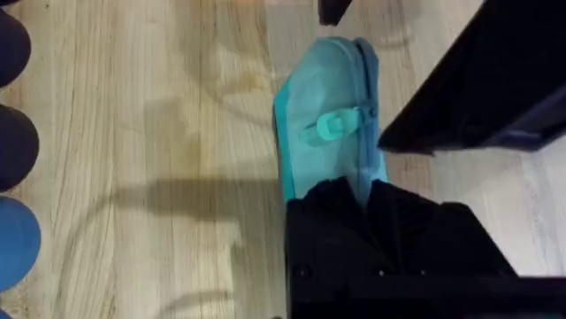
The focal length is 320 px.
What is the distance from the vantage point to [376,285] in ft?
0.35

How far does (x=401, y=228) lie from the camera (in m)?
0.14

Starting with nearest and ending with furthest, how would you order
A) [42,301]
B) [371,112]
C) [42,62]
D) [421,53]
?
[371,112] → [42,301] → [42,62] → [421,53]

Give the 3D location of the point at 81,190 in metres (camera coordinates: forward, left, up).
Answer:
(0.261, 0.161, -0.023)

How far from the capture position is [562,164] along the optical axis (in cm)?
30.5

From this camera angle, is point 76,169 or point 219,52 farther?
point 219,52

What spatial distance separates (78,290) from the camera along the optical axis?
24.8 cm

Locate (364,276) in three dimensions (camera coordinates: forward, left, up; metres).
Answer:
(0.124, -0.032, -0.044)

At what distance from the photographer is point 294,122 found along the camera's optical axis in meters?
0.22

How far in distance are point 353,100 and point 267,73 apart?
125mm

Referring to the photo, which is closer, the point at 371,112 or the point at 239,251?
the point at 371,112

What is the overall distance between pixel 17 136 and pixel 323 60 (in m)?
0.24

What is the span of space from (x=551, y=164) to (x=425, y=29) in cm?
17.4

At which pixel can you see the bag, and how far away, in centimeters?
(332, 125), 19.0 centimeters

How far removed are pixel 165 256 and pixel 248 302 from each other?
7.6 cm

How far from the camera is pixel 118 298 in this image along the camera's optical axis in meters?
0.25

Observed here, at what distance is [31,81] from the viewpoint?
0.27 m

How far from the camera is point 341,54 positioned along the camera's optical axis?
198mm
